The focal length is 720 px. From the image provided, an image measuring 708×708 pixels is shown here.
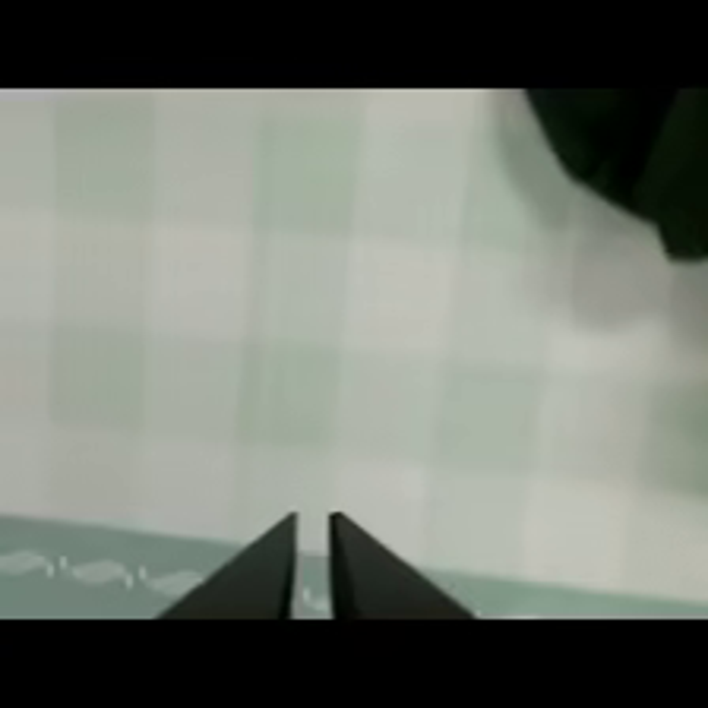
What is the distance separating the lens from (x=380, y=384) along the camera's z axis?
29.1 cm

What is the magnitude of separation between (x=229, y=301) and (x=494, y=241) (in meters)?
0.11

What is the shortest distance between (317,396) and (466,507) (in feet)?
0.25

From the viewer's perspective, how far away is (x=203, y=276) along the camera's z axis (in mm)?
290

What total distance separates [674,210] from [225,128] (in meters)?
0.16

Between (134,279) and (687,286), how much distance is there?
21.2 cm

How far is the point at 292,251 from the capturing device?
0.28 metres

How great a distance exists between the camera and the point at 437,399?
0.29m

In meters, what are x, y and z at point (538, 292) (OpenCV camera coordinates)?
(0.088, -0.039, 0.276)

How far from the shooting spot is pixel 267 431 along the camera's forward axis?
30.0cm

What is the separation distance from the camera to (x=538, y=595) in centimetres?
29.8

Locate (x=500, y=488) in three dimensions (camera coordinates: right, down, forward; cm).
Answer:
(7.8, 3.8, 29.3)

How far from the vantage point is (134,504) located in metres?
0.31

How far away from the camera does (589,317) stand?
27.6 cm

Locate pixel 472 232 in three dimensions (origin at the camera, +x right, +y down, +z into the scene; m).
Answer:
(0.062, -0.061, 0.273)

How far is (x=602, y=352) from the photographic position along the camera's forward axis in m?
0.28

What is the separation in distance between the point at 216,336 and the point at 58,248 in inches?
2.88

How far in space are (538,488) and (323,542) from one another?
91 mm
